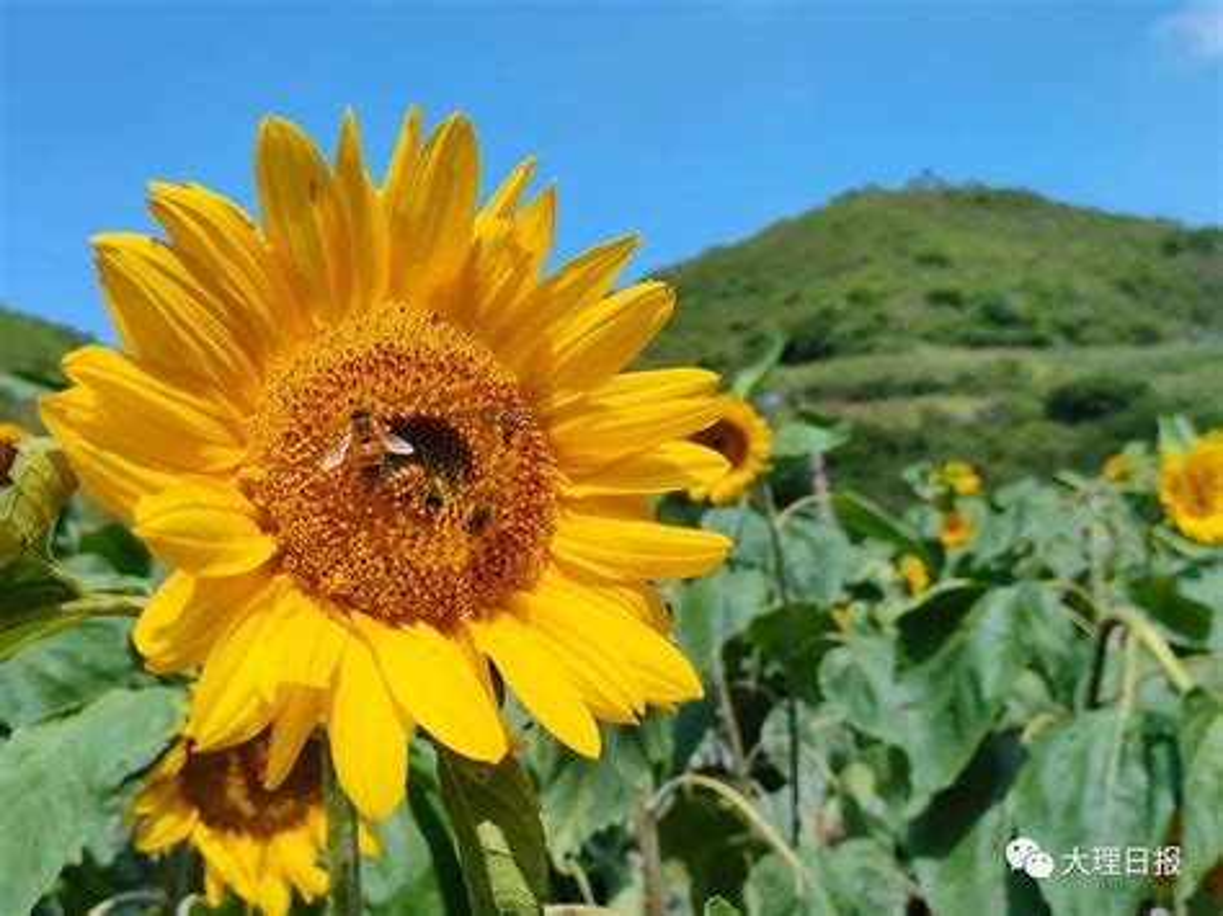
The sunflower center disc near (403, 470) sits 0.49 m from the camera.
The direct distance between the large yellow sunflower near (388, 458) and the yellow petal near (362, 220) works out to 0.05 m.
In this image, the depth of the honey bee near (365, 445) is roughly 0.48 m.
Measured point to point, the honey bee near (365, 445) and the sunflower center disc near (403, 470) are 0.01 m apart.
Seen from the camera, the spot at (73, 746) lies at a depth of 0.54 m.
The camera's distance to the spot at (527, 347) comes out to 0.51 m.
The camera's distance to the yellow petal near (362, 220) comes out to 0.48 m.
